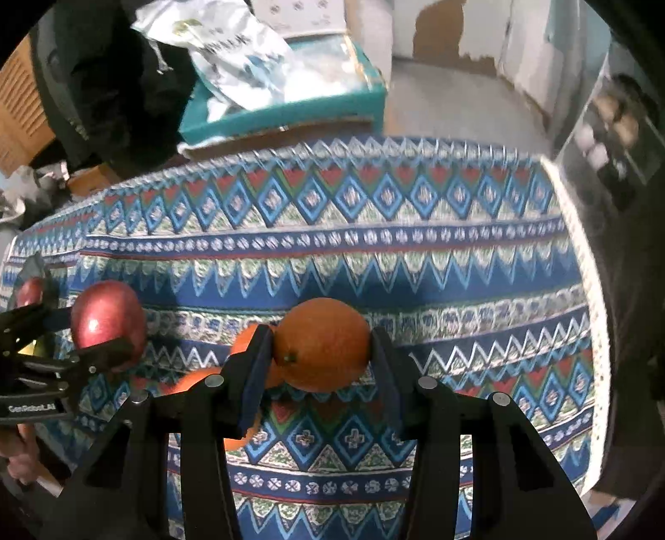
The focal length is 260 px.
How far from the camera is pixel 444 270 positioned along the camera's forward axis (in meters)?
0.210

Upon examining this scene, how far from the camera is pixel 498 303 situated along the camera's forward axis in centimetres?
19.1

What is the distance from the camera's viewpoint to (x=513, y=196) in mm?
217

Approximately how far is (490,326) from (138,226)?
0.371 meters

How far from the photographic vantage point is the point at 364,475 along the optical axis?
0.146 meters

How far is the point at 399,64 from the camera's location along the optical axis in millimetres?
1053

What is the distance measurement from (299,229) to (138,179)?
23.5 cm

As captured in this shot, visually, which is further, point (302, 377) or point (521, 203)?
point (521, 203)

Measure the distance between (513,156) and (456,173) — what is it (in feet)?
0.284

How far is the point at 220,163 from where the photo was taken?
23.8 centimetres

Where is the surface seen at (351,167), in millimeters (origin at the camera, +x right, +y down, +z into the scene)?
(19, -99, 237)

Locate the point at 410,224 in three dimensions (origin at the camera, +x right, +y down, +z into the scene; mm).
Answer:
(71, -42, 226)

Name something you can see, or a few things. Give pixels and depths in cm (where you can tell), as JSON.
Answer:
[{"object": "table oranges", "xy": [193, 381]}, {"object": "red apple", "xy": [107, 320], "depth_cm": 12.1}]

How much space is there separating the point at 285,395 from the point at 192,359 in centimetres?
8.7

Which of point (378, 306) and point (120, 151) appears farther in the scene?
point (120, 151)

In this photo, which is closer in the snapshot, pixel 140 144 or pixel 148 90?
pixel 148 90

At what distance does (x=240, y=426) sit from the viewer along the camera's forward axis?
0.201 ft

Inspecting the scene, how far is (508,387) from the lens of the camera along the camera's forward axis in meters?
0.162
